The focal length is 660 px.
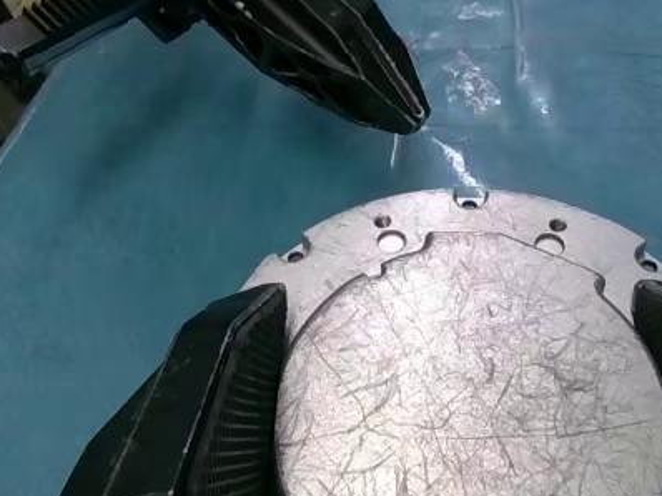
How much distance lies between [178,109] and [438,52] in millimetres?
85

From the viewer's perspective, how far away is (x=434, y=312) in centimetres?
9.2

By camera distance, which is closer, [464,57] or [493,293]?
[493,293]

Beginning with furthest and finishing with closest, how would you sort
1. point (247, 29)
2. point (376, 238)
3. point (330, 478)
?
point (247, 29)
point (376, 238)
point (330, 478)

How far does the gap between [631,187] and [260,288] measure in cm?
11.3

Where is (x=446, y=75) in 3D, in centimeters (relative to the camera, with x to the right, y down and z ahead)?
(3.6, -5.3, 20.0)

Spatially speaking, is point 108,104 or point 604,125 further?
point 108,104

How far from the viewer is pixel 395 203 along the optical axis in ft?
0.377

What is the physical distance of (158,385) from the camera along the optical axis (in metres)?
0.074

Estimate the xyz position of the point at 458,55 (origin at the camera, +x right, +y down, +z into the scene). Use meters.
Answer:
(0.041, -0.061, 0.205)

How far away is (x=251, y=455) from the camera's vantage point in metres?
0.078

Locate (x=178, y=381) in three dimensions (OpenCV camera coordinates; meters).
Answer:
(-0.017, 0.015, 0.074)

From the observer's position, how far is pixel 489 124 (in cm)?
18.5

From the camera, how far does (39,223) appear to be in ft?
0.644

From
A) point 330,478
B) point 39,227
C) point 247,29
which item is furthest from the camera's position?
point 39,227

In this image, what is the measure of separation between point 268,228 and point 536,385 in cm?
11.0

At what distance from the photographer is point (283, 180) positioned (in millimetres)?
189

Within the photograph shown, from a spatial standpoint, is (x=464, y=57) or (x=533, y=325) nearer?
(x=533, y=325)

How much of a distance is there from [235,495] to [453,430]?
0.088 ft

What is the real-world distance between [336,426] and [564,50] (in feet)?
0.527

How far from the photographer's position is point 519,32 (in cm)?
20.6

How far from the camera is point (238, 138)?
0.201m
